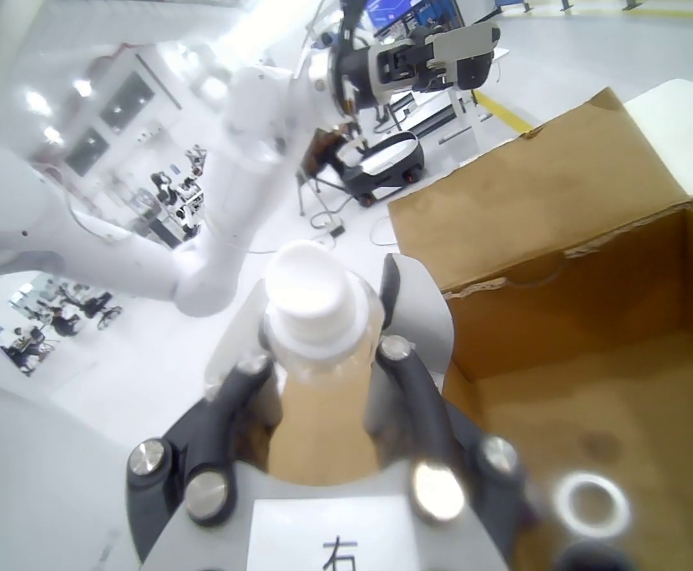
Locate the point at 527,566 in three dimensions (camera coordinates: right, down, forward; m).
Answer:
(0.151, 0.234, 0.242)

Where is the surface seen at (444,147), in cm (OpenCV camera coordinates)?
(85.8, -121.7, 275.9)

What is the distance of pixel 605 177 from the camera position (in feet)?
0.83

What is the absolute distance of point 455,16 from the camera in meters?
4.66

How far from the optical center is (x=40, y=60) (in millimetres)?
4091

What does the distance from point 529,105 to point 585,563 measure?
120.86 inches

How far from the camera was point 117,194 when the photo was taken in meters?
5.35

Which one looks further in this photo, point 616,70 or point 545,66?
point 545,66

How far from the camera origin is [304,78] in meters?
0.31

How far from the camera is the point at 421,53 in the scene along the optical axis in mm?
258

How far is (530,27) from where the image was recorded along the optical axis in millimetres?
3854

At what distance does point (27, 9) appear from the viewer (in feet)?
11.73

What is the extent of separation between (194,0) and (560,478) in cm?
716.1

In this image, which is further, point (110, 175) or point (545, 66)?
point (110, 175)

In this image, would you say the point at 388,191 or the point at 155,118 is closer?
the point at 388,191

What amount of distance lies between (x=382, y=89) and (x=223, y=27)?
6.88m

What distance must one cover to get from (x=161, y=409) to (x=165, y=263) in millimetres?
2379
